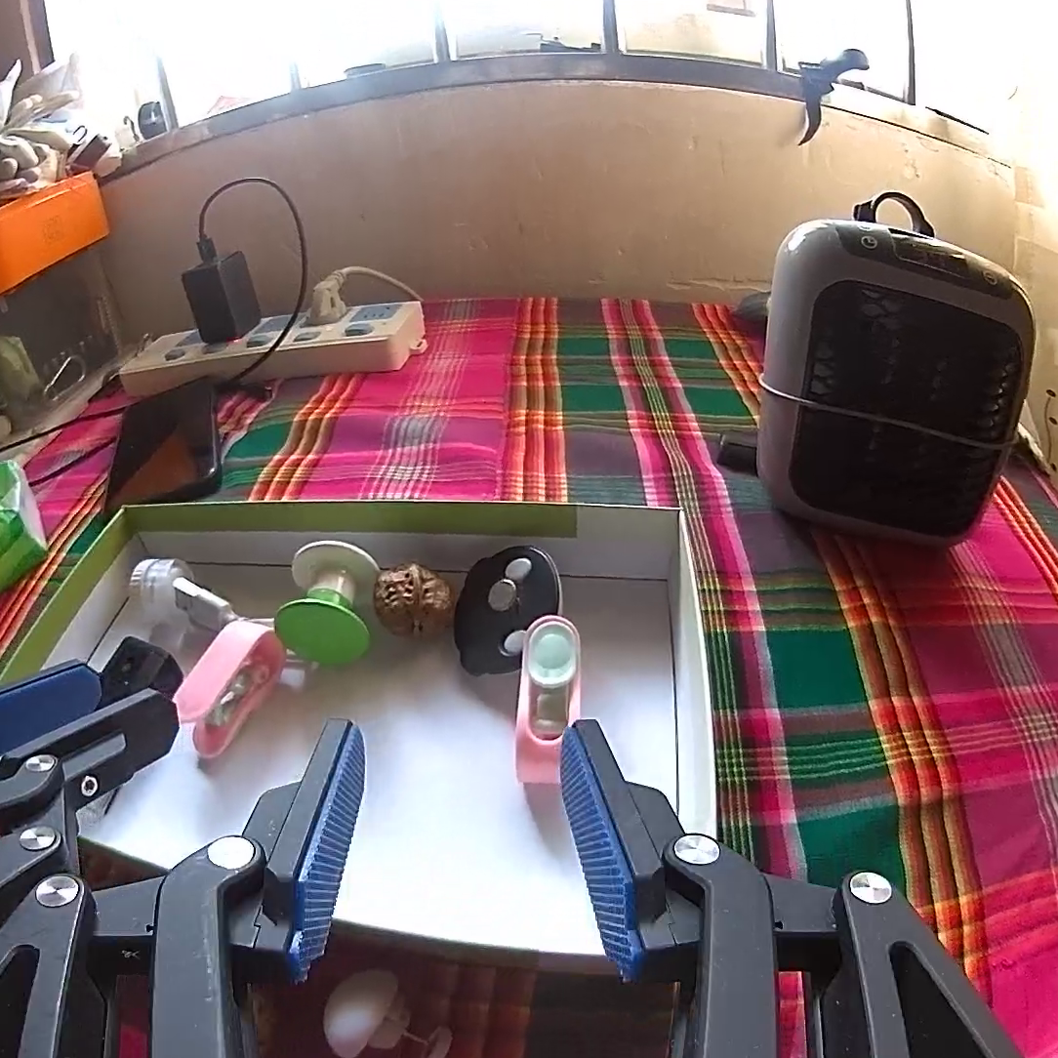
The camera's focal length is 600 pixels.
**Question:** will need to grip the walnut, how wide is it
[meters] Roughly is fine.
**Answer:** Approximately 0.03 metres.

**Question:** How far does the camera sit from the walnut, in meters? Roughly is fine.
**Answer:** Approximately 0.20 metres.

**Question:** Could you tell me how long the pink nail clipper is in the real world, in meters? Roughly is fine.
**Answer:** Approximately 0.05 metres.

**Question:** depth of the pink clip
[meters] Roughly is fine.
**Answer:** Approximately 0.19 metres.

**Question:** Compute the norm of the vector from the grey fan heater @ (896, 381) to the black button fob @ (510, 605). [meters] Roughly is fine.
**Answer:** Approximately 0.17 metres.

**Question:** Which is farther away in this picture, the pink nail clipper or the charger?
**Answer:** The charger.

